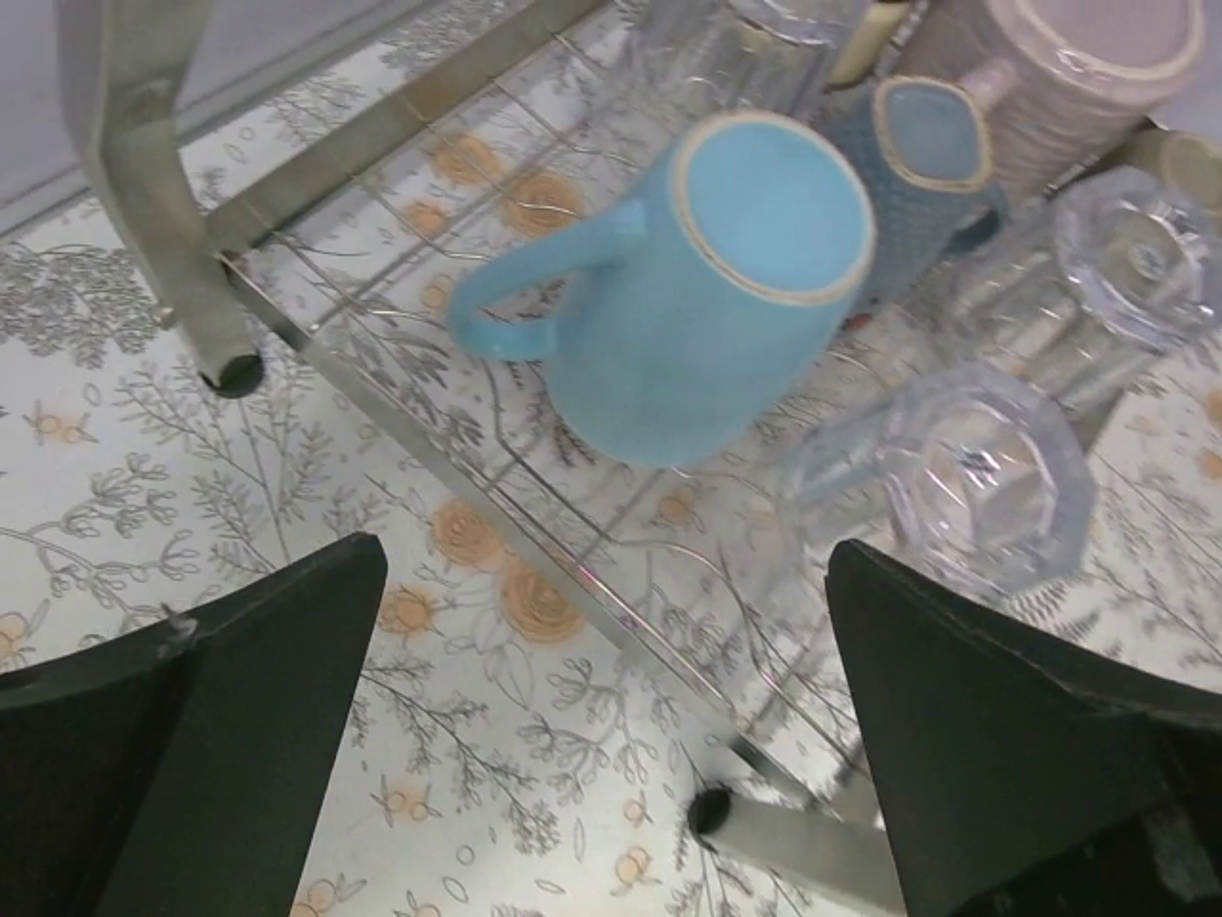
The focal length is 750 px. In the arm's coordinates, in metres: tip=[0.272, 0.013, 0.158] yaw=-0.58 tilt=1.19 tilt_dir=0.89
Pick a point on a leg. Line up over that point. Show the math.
Leg: at (125, 48)
Going straight down, the gripper lands at: (503, 629)
Offset right in the image ≈ -0.093 m
Offset up in the image ≈ 0.084 m
Image right, in the arm's axes = (cos(yaw), sin(yaw)) = (cos(-0.58), sin(-0.58)) = (0.836, -0.548)
Image up, in the arm's axes = (-sin(yaw), cos(yaw)) = (0.548, 0.836)
Move = offset right * image right + offset up * image up = -0.093 * (0.836, -0.548) + 0.084 * (0.548, 0.836) = (-0.032, 0.121) m
Goal = tip + move = (0.272, 0.013) + (-0.032, 0.121) = (0.240, 0.134) m
Distance to move = sqrt((-0.032)^2 + 0.121^2) = 0.125 m
Already lined up (within 0.02 m)? 0.125 >= 0.02, so no
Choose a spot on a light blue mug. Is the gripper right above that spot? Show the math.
Light blue mug: at (722, 272)
Going straight down, the gripper lands at: (503, 629)
Offset right in the image ≈ 0.031 m
Offset up in the image ≈ 0.072 m
Image right, in the arm's axes = (cos(yaw), sin(yaw)) = (cos(-0.58), sin(-0.58)) = (0.836, -0.548)
Image up, in the arm's axes = (-sin(yaw), cos(yaw)) = (0.548, 0.836)
Move = offset right * image right + offset up * image up = 0.031 * (0.836, -0.548) + 0.072 * (0.548, 0.836) = (0.065, 0.043) m
Goal = tip + move = (0.272, 0.013) + (0.065, 0.043) = (0.337, 0.056) m
Distance to move = sqrt(0.065^2 + 0.043^2) = 0.078 m
Lined up (within 0.02 m)? 0.078 >= 0.02, so no
